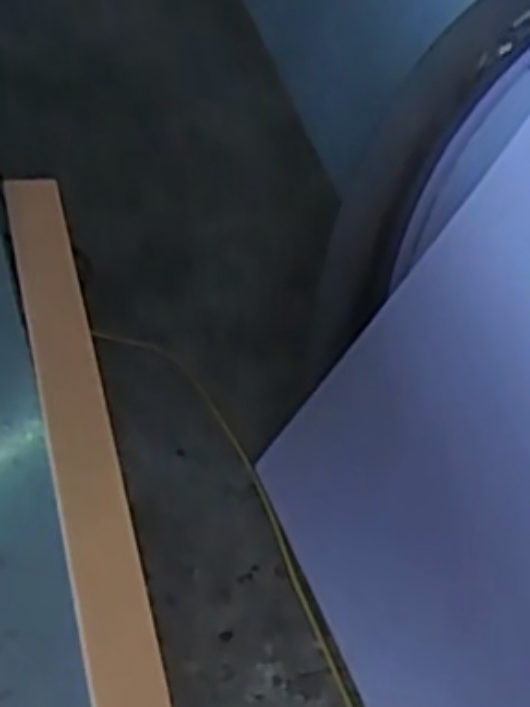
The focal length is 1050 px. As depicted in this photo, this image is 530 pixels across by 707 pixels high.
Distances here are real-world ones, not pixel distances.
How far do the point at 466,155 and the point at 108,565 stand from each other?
1.07m

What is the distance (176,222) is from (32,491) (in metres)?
1.37

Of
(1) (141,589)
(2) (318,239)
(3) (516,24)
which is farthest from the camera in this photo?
(2) (318,239)

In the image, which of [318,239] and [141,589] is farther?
[318,239]

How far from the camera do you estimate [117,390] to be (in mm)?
1569

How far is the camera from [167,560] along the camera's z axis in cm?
140.3

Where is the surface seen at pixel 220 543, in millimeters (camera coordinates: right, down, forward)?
(-62, 264, 1439)

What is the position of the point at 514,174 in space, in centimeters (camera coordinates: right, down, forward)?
(27.2, -19.3, 120.5)

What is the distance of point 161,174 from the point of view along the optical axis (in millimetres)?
1965

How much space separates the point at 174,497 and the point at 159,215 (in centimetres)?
62.9

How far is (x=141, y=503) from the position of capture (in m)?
1.46

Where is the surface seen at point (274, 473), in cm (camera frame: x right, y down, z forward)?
(1.2, 16.6, 143.8)

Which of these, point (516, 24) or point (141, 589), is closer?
point (141, 589)

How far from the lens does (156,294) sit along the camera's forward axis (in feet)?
5.90

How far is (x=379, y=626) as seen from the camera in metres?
1.30

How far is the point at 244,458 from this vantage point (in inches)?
59.81

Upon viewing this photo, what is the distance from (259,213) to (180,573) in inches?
31.56

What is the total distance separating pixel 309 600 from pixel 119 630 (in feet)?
2.95

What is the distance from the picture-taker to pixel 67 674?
0.52m

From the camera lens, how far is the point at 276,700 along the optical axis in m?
1.31

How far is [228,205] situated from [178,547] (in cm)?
76.4

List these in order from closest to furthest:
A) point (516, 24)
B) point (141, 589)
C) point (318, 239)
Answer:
1. point (141, 589)
2. point (516, 24)
3. point (318, 239)
